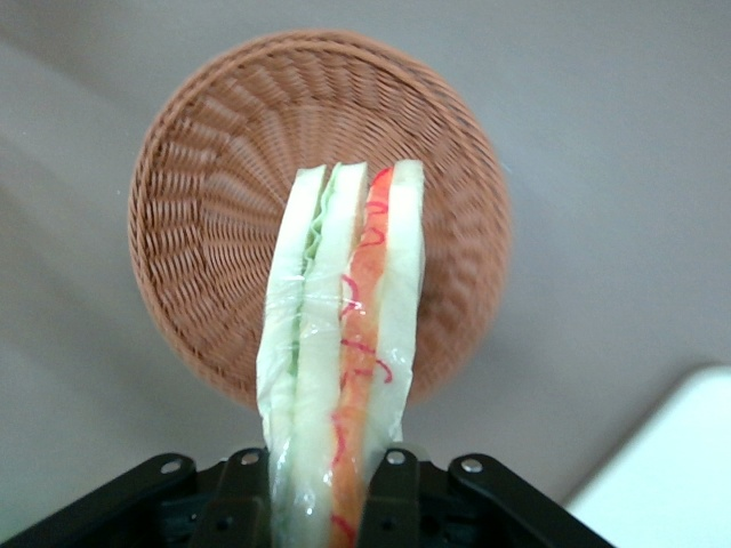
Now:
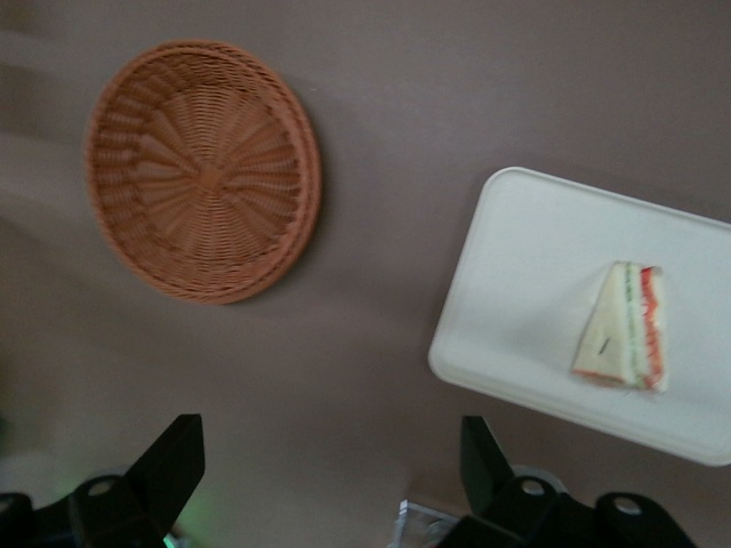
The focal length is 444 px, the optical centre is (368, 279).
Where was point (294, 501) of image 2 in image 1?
out of view
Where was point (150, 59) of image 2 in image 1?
[300, 46]
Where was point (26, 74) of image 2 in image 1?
out of view
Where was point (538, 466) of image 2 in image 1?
out of view
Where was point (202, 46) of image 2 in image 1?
[391, 58]
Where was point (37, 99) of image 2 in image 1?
[91, 25]
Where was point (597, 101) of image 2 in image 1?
out of view
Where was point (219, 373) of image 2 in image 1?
hidden
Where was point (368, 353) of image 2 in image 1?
hidden
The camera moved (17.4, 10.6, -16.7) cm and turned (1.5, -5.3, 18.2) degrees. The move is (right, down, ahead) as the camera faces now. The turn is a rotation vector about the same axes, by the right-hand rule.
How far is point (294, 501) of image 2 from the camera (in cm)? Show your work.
Same point in image 1: out of view, so can't triangulate
Depth by eye ~ 62.9 cm
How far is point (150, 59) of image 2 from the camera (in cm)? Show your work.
Same point in image 1: (300, 46)
Lens distortion: small
Corrected for the turn = (300, 46) rotated by (-1.5, 5.3, -18.2) degrees = (276, 90)
Parallax in x = 276 - 150 = 126 px
Pixels from centre = 276 - 368 = -92 px
Depth = (focal length * move right - pixels from centre * move ahead) / parallax = (444 * 17.4 - (-92) * (-16.7)) / 126 = (7725.6 - 1536.4) / 126 = 6189.2 / 126 = 49.1 cm
